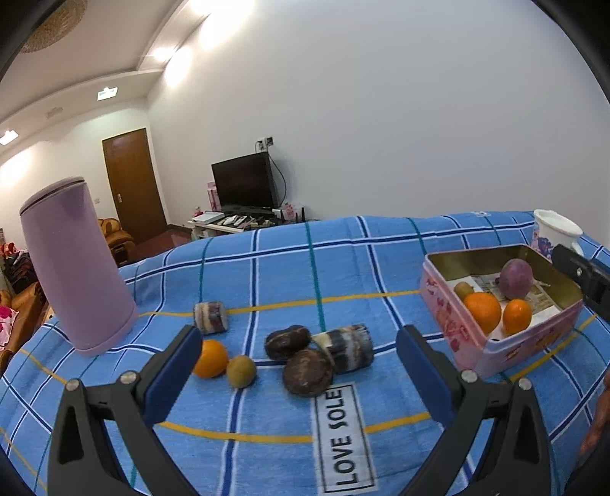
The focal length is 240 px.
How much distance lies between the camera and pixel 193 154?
2.47m

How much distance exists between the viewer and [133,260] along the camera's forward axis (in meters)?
2.70

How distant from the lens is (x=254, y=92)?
1.52 metres

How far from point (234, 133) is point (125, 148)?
288.5 centimetres

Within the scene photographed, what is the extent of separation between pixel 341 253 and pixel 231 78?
7.234ft

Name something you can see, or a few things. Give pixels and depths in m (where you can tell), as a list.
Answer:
- tall lilac container (76, 267)
- pink tin box (492, 343)
- small yellow-green fruit (241, 371): 0.177 m

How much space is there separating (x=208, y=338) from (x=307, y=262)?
0.16 meters

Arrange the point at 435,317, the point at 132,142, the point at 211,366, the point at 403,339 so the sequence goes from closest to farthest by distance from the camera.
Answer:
1. the point at 403,339
2. the point at 211,366
3. the point at 435,317
4. the point at 132,142

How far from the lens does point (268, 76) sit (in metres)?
1.37

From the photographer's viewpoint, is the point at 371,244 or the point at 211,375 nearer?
the point at 211,375

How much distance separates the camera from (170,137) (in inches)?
108.24

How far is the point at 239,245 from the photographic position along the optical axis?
33.3 cm

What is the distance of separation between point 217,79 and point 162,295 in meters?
2.38

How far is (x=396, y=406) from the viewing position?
0.14 m

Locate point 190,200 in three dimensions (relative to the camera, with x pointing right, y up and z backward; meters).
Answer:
(-1.531, 0.857, -2.993)

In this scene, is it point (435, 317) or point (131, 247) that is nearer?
point (435, 317)

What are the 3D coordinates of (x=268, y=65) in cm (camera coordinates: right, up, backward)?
(-22.6, 151.2, -131.6)

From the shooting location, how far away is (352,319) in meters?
0.24
